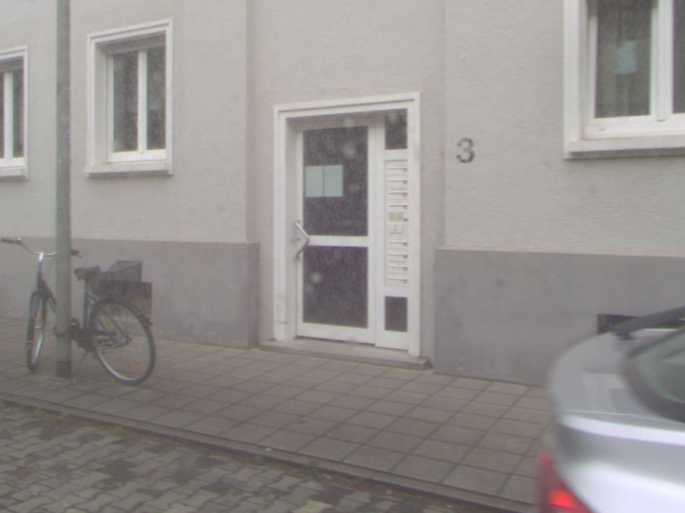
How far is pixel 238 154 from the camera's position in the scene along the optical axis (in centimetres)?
698

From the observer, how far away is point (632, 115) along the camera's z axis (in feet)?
18.6

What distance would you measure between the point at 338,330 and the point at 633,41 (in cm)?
356

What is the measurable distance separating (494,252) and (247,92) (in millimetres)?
2910

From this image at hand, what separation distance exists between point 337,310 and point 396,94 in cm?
206

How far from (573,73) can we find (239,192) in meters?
3.29

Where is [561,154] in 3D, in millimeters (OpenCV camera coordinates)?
(1704, -772, 5564)

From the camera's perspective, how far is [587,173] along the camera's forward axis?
5.49 m

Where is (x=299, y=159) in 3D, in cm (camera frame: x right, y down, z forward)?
(-44, -95, 705)

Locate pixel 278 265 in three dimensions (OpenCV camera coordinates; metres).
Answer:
(-0.65, 0.09, 6.96)

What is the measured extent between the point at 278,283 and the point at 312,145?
4.50ft

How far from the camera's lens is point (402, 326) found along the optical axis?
21.7ft

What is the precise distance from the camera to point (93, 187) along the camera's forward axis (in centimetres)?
799

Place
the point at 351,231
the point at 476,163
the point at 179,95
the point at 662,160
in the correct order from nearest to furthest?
the point at 662,160 < the point at 476,163 < the point at 351,231 < the point at 179,95

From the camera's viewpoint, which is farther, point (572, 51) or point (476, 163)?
point (476, 163)

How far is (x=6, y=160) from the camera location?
29.5 ft

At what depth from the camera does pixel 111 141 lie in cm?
809

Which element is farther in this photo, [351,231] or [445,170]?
[351,231]

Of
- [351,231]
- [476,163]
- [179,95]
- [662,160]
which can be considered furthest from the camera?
[179,95]

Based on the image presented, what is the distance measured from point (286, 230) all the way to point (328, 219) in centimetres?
44

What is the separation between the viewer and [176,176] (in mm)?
7385

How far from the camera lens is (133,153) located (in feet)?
26.0

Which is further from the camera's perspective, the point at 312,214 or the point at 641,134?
the point at 312,214
